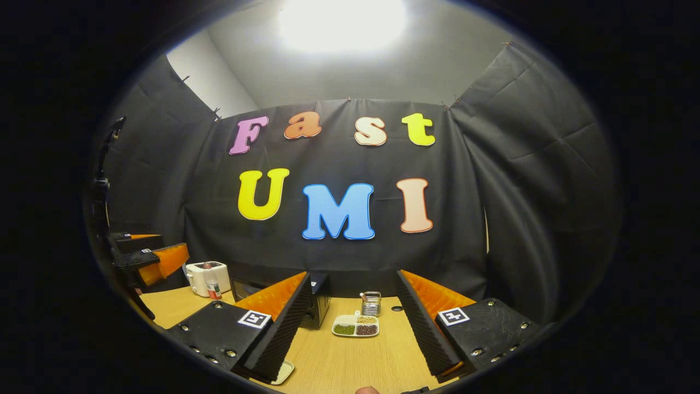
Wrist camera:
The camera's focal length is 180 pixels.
[request] How far off is the white toaster at <221, 277> from whoever took this picture, in m?
[reply] I'd estimate 0.601 m.
[request] How far away does the surface at <381, 252> sit from the point where this was shot, in m?
[reply] I'd estimate 0.793 m.
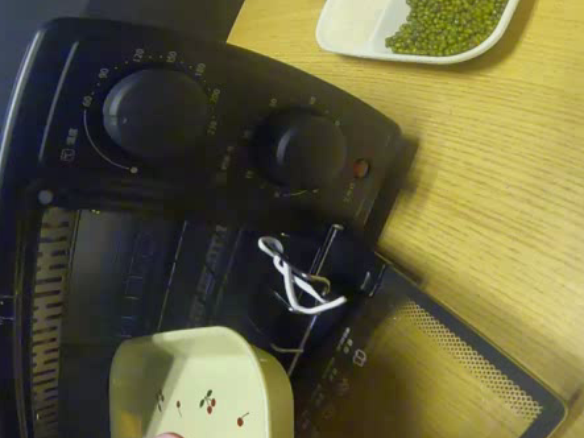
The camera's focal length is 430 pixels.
[request] How far off is the surface at <218, 75> from whoever took this picture, in m?
[reply] I'd estimate 0.151 m.
[request] How far away does the surface at <376, 176> sit from the point where this was shot, in m?
[reply] I'd estimate 0.213 m.
